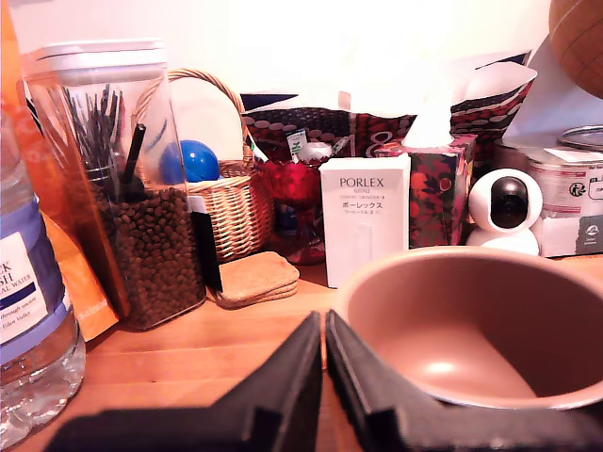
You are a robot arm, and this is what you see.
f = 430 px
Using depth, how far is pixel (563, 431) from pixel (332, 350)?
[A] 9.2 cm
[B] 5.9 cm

B

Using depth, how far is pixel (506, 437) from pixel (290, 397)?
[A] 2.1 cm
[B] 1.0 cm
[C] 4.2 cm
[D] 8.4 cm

C

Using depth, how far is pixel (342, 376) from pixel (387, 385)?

1.2 cm.

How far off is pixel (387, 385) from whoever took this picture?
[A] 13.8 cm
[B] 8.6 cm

B

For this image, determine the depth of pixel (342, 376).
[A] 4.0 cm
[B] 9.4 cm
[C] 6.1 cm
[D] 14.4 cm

B

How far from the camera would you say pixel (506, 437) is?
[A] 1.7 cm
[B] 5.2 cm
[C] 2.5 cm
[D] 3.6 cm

B

